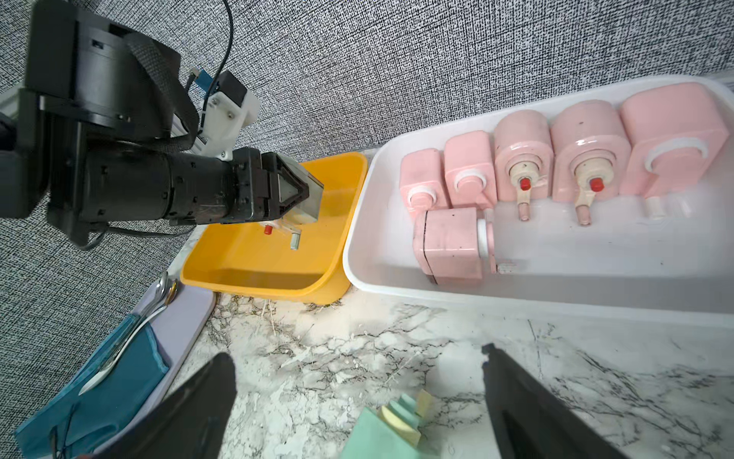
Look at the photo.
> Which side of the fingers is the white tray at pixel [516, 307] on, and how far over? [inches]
5 in to the right
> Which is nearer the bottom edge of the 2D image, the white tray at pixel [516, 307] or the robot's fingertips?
the robot's fingertips
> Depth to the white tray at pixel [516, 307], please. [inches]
8 in
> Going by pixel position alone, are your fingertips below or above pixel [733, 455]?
above
